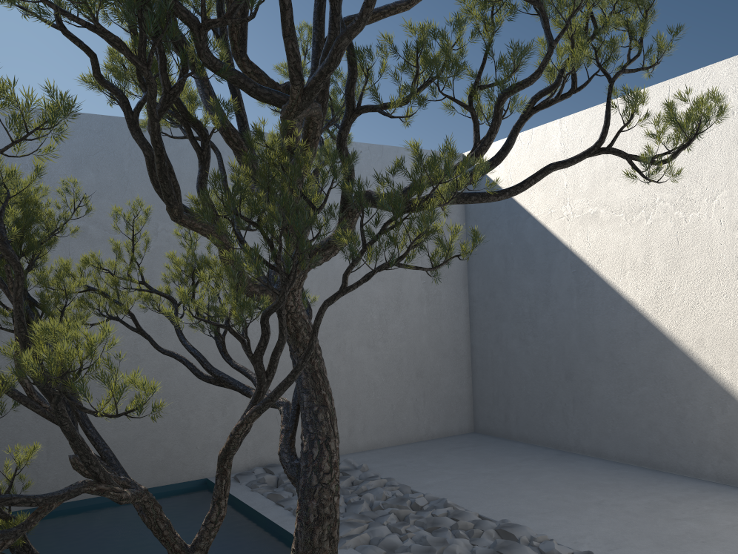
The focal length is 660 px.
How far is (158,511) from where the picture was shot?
1.99 m

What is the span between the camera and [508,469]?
4.90 meters

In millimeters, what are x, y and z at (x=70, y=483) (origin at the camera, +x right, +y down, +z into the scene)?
(-2111, 1457, 4531)

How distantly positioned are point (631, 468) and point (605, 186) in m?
2.13

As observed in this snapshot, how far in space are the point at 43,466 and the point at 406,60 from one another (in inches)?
157

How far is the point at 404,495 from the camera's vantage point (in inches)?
167

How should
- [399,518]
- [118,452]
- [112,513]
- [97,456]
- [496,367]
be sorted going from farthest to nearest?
1. [496,367]
2. [118,452]
3. [112,513]
4. [399,518]
5. [97,456]

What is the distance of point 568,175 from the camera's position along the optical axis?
17.7ft

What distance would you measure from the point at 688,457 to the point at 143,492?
153 inches

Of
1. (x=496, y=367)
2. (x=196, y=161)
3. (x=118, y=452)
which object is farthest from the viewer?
(x=496, y=367)

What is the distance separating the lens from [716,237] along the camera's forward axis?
433 centimetres

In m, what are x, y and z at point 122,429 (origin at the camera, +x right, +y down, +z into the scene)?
(-1.81, 1.12, 4.74)

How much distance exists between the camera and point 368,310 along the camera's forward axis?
5.89 meters

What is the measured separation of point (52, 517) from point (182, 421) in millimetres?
1084

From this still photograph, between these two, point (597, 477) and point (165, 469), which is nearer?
point (597, 477)

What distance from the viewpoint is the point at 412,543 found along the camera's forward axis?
3.40 meters

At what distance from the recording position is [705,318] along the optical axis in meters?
4.39

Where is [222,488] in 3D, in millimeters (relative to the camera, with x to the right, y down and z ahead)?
(-468, 674, 2051)

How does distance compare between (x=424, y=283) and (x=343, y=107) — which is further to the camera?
(x=424, y=283)

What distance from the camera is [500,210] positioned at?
609 cm

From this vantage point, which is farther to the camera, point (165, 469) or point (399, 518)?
point (165, 469)

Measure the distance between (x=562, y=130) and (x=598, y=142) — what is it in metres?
3.78

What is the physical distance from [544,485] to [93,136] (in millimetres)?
4035
